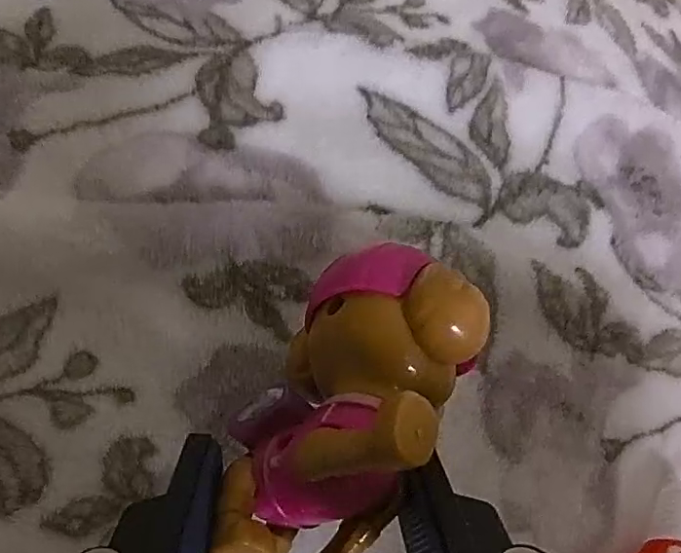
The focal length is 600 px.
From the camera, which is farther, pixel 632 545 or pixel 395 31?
pixel 395 31

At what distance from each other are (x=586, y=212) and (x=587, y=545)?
114 mm

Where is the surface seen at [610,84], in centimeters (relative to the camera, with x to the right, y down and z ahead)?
(12.0, -8.6, 23.7)

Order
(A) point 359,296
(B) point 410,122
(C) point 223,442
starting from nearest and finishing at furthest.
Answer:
(A) point 359,296, (C) point 223,442, (B) point 410,122

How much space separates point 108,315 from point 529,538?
5.23 inches

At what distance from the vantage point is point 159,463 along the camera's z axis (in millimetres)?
139

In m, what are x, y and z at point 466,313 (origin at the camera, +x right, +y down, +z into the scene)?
(0.024, 0.007, 0.113)

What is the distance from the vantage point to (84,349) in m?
0.144

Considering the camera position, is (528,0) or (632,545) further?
(528,0)

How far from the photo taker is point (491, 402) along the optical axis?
16.7 centimetres

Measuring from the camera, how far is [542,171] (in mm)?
204

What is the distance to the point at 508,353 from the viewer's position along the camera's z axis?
0.571ft

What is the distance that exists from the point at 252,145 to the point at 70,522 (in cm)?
12.0

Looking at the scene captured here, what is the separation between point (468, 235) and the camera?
18.4cm

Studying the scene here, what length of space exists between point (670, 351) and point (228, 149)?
0.166 meters

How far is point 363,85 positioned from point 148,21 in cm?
7.9

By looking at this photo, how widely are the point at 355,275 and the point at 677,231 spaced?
0.527 ft

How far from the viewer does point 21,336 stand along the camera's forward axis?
0.140 metres

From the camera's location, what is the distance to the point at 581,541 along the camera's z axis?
158 mm

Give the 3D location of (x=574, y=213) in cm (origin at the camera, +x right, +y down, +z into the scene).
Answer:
(8.3, -2.3, 20.0)

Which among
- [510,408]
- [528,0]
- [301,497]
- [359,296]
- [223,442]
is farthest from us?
[528,0]

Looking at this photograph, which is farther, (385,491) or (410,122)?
(410,122)

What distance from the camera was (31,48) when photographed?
17.5 cm
